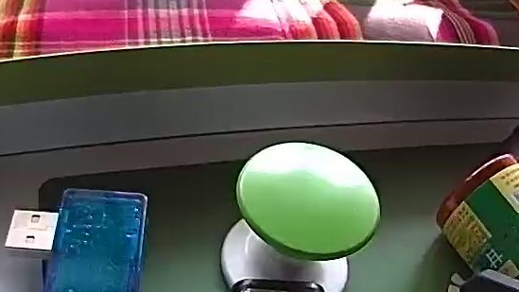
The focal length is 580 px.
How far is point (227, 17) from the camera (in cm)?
22.4
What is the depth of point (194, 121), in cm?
16.9
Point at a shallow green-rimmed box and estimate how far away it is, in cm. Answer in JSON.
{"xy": [0, 134], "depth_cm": 15.2}
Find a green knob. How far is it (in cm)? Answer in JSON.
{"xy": [304, 198], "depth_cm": 13.1}
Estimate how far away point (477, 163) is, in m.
0.20
